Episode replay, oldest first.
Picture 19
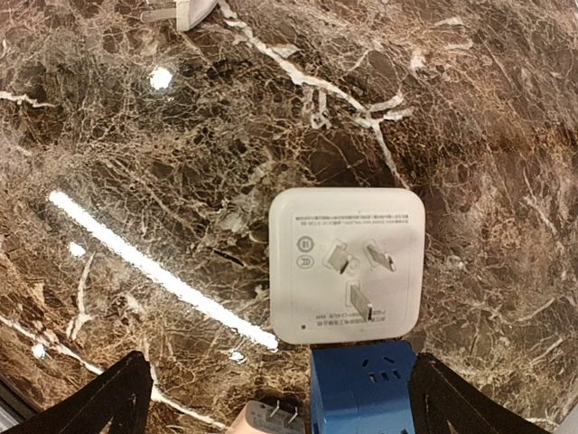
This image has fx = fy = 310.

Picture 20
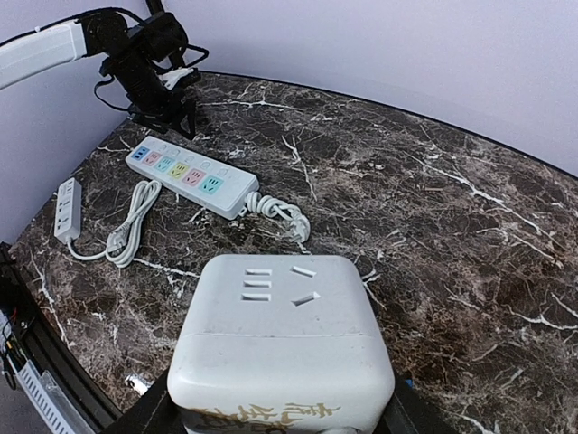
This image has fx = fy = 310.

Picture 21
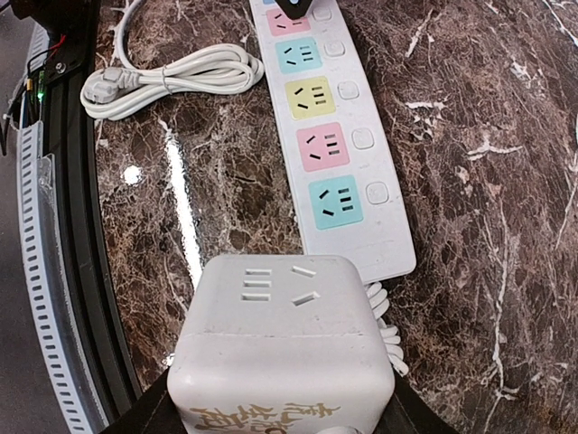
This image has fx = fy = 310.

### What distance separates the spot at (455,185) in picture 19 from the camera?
0.159 m

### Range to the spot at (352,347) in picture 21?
0.071 m

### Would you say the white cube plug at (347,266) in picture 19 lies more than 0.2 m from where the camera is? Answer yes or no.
No

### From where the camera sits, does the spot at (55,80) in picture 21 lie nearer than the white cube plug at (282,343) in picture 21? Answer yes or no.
No

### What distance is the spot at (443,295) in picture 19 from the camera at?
0.168 m

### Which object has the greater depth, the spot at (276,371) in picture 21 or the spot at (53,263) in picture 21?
The spot at (53,263) in picture 21

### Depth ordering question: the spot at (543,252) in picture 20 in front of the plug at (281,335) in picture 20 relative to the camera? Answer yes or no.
No

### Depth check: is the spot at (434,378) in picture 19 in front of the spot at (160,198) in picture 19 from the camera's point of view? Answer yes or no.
Yes

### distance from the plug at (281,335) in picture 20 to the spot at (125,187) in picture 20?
0.597 m

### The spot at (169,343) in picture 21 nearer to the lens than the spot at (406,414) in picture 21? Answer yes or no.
No

